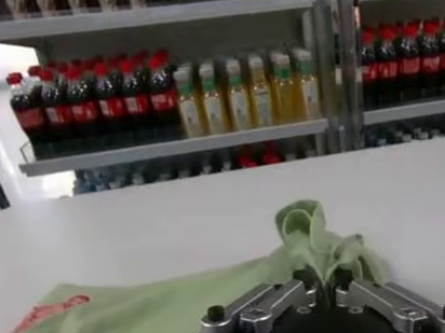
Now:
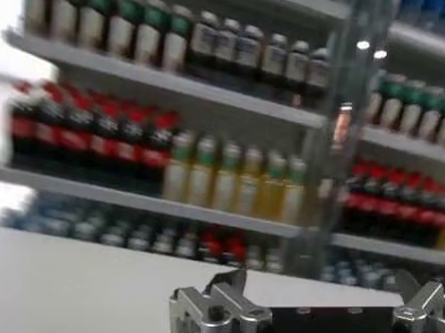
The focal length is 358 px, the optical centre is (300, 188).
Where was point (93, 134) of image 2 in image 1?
[97, 100]
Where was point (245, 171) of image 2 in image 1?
[253, 82]
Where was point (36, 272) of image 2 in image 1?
[90, 226]
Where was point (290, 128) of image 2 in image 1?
[283, 19]
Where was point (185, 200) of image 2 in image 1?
[208, 132]
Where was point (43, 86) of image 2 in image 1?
[31, 72]
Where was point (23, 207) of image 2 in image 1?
[73, 192]
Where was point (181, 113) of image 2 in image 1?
[171, 47]
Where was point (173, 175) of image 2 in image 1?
[187, 111]
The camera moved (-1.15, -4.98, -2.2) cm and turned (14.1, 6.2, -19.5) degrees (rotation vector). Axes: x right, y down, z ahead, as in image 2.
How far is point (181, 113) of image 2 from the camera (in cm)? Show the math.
In image 1: (171, 47)
Lens distortion: small
With the camera's turn undone = (171, 47) rotated by (-14.1, -6.2, 19.5) degrees = (177, 98)
Parallax in y = 98 - 113 = -15 px
Pixels from centre = 98 - 188 = -90 px
Depth = (focal length × move down - pixels from centre × move ahead) / parallax = (358 × (-4.98) - (-90) × (-2.2)) / (-15) = (-1782.84 - 198) / (-15) = -1980.84 / (-15) = 132.1 cm
